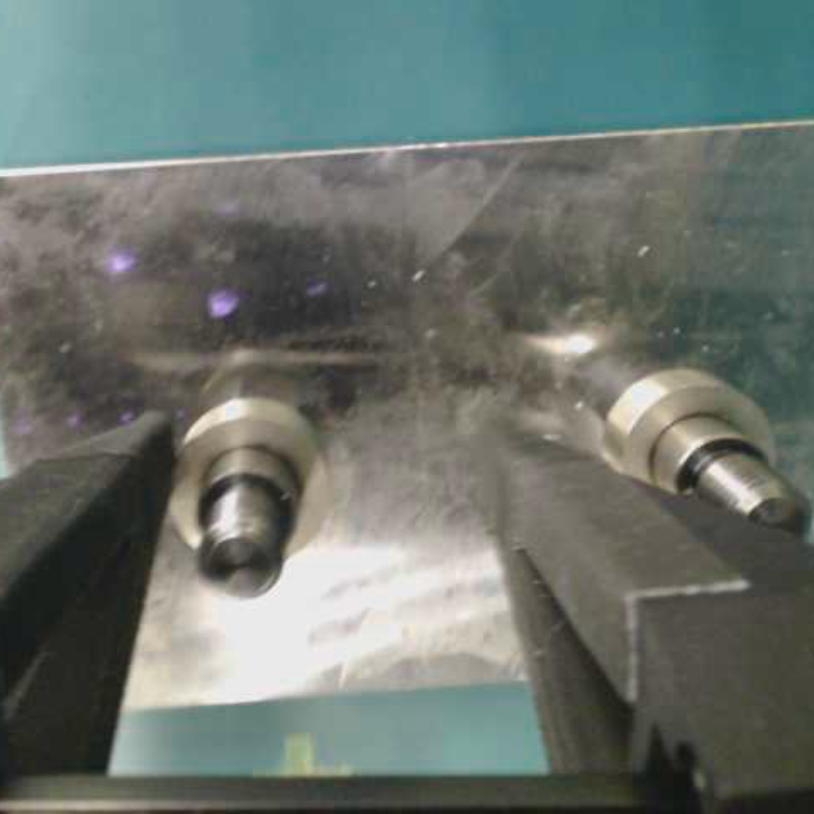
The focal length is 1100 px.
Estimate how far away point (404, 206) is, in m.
0.184
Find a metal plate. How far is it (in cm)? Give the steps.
Location: (431, 280)
Edges: (404, 148), (437, 684)
Apparent size = √((437 - 404)² + (684 - 148)²) = 537 px
True size ≈ 9.8 cm
Depth = focal length · true size / apparent size = 1100 · 9.8 / 537 = 20.1 cm
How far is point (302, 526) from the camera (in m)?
0.169
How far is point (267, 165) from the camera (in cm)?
18.1
